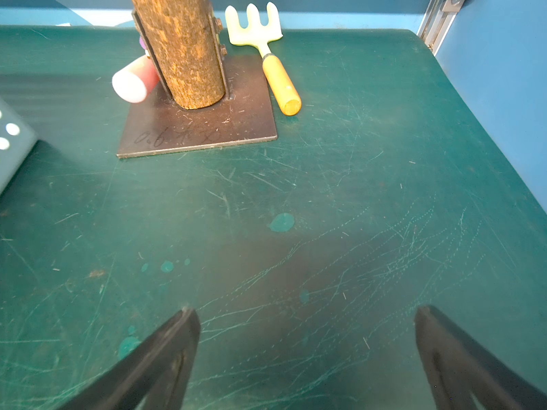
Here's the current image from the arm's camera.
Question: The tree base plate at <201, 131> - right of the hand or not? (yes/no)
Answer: no

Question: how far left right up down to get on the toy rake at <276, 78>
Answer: left: 32 millimetres, up: 84 millimetres

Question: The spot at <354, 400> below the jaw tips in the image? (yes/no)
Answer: yes

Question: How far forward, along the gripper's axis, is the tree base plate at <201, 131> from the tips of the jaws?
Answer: 174 millimetres

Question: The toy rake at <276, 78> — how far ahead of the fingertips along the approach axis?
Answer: 234 millimetres

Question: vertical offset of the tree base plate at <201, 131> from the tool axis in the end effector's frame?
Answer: up: 40 millimetres

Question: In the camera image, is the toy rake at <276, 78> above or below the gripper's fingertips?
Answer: above

